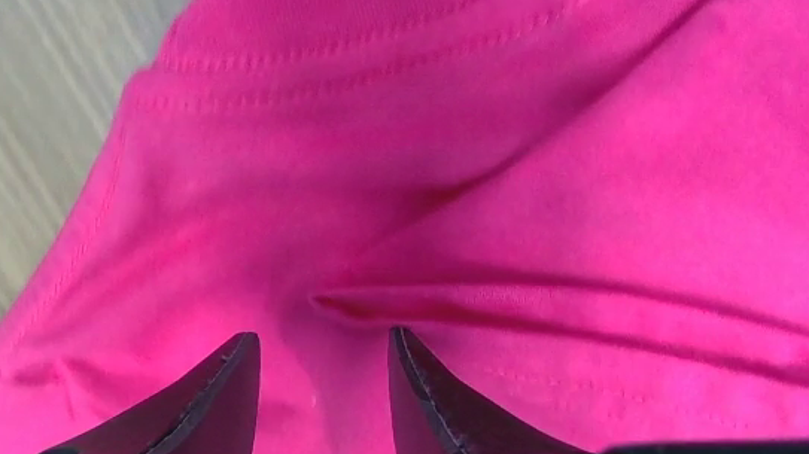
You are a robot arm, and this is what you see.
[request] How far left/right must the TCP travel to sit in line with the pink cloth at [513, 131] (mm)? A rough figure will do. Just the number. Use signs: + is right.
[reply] 45
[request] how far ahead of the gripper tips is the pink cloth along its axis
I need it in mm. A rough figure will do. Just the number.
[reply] 30
